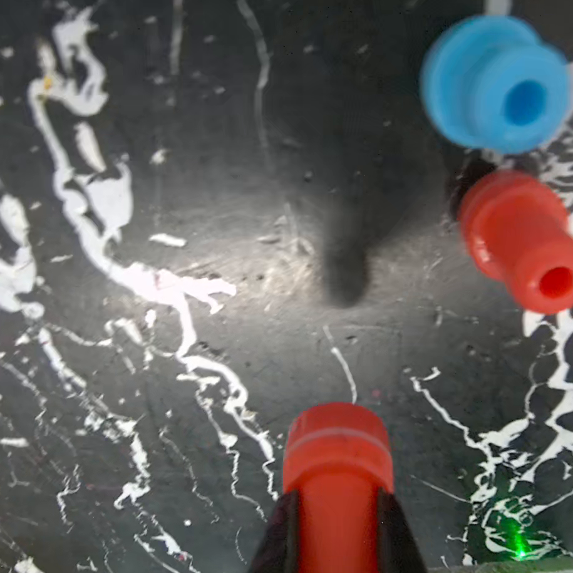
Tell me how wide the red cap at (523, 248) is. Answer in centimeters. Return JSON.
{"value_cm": 2.5}
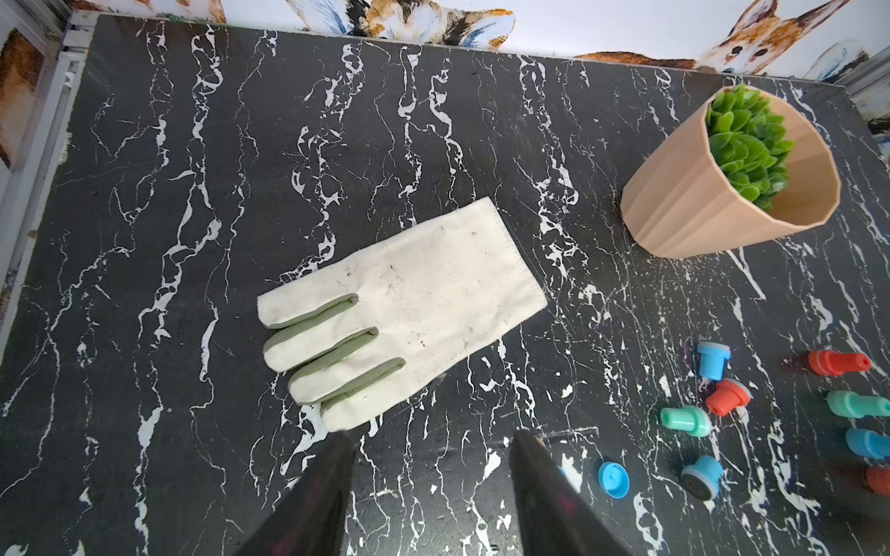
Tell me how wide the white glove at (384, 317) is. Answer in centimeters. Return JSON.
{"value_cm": 13.4}
